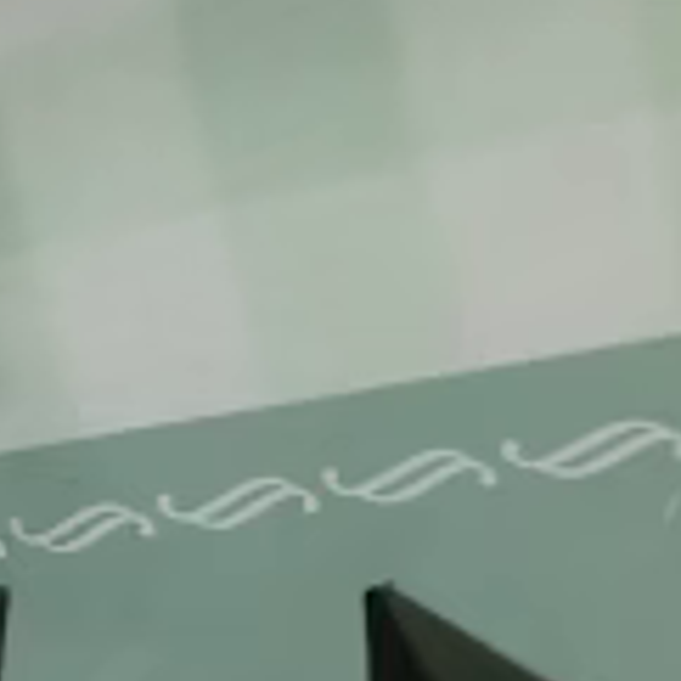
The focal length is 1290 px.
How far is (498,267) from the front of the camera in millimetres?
249

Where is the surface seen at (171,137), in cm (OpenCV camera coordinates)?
(-3.3, -4.0, 25.4)

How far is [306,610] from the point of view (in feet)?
0.885

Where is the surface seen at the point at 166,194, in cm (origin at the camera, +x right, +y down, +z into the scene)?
(-3.5, -2.9, 25.7)

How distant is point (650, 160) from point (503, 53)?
3.3 cm

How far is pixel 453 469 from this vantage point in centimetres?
25.8

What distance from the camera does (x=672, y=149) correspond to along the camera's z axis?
0.241 metres

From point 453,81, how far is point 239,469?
0.289 feet

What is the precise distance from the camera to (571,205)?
24.5 cm

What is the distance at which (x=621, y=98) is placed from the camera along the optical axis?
9.46 inches

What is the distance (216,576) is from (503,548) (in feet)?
0.197

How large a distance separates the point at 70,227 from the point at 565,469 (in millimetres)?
109

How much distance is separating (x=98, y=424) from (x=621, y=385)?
0.347 feet

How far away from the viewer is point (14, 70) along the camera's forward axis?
25.6 cm

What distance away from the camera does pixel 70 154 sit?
0.258 meters

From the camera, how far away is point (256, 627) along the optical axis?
0.273 metres

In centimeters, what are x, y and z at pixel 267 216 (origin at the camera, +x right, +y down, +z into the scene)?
(-1.4, -2.4, 25.5)

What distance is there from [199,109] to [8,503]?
9.7 centimetres
